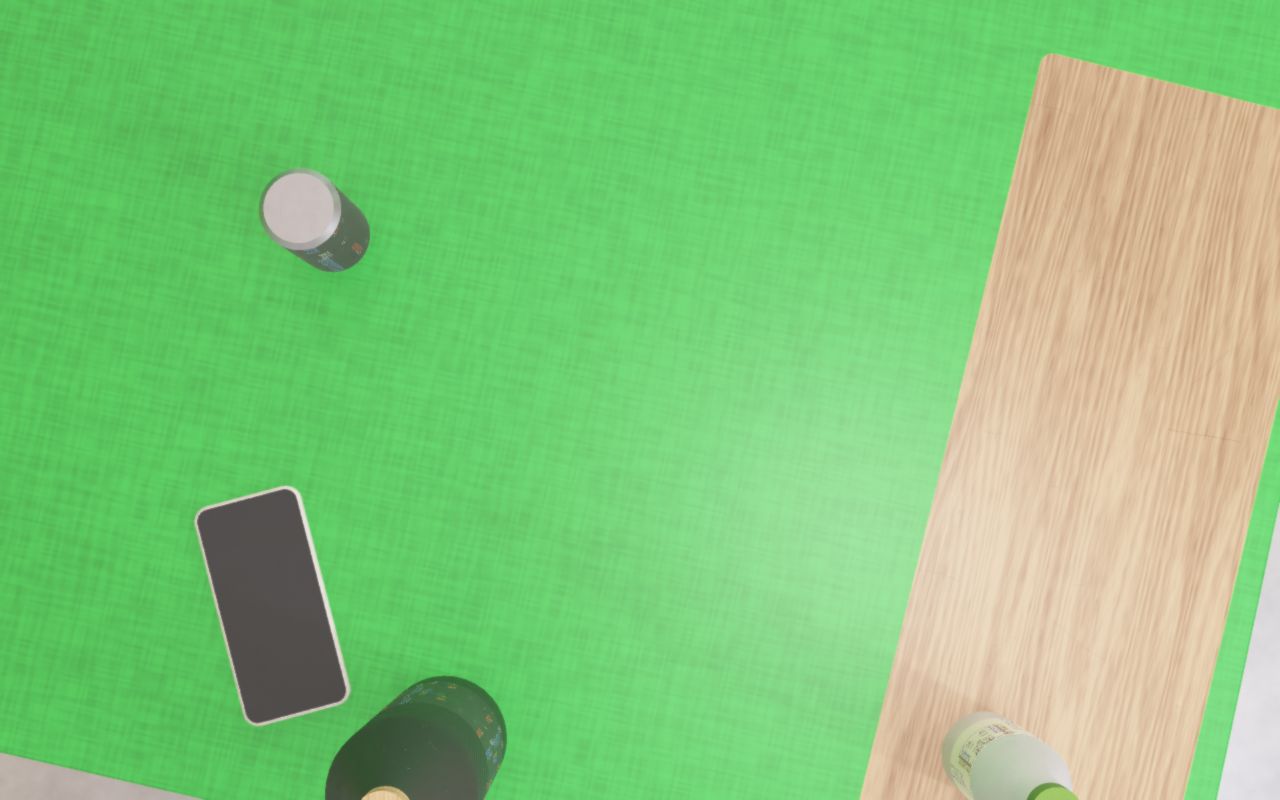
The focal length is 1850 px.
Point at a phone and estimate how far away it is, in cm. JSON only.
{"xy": [272, 605], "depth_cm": 129.4}
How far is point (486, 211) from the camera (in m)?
1.31
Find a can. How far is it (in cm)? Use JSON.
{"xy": [314, 220], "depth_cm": 118.0}
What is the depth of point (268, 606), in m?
1.29
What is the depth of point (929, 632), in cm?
130.0
